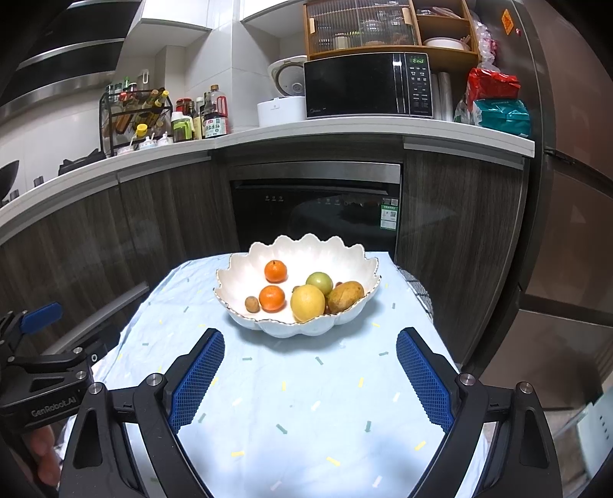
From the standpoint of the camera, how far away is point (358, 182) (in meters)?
0.586

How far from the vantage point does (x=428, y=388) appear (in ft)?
0.239

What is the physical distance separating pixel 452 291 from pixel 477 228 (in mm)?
196

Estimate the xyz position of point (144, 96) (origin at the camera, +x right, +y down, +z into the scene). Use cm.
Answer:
(-71.5, -72.2, 62.9)

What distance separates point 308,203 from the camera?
686 millimetres

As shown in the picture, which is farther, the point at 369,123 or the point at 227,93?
the point at 227,93

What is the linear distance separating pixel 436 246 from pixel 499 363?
39.4cm

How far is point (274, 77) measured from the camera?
0.894 m

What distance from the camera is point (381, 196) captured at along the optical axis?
1.875 ft

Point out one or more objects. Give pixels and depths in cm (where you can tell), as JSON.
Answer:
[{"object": "fridge", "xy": [567, 192]}, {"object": "microwave", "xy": [368, 86], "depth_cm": 59.0}, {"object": "light blue cloth", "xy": [307, 383], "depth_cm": 27.3}, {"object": "yellow lemon", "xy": [307, 303], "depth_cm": 34.8}, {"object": "white scalloped bowl", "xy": [238, 276], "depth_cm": 44.7}, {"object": "brown-yellow fruit", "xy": [345, 296], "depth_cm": 35.8}]

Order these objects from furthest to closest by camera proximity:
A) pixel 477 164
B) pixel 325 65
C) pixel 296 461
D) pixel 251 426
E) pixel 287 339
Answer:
pixel 325 65
pixel 477 164
pixel 287 339
pixel 251 426
pixel 296 461

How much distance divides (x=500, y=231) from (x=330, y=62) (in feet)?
2.486

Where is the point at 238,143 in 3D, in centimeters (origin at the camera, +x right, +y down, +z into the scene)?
(-23.2, -39.1, 67.3)

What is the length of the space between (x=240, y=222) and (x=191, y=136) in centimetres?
45.9

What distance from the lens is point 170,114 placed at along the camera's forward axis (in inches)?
31.79

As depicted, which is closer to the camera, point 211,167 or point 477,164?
point 477,164

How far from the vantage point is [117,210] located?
0.482 metres

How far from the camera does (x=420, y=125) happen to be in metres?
0.416
